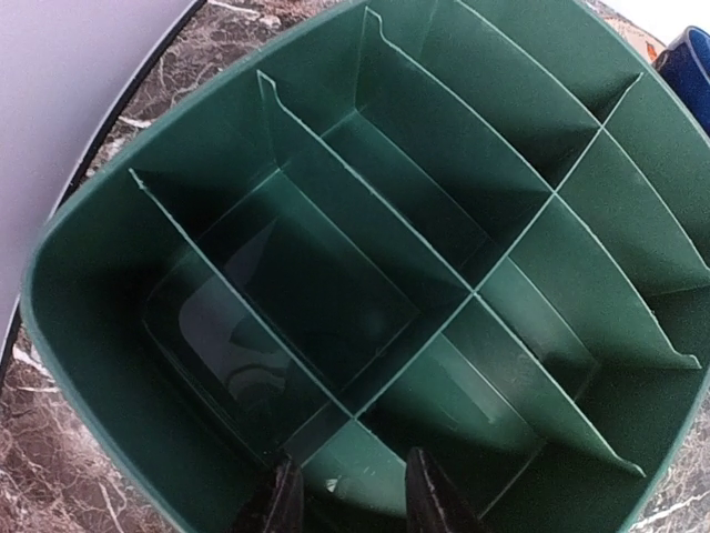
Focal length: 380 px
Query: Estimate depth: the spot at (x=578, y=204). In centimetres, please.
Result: roughly 19.0 cm
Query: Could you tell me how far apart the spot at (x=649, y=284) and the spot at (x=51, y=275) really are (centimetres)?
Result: roughly 30.2 cm
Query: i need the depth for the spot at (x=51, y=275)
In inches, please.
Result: roughly 4.4 in
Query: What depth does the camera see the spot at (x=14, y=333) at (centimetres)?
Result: roughly 16.9 cm
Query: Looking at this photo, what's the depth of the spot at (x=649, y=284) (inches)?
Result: roughly 7.2 in
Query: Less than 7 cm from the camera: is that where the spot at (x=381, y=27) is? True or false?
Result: false
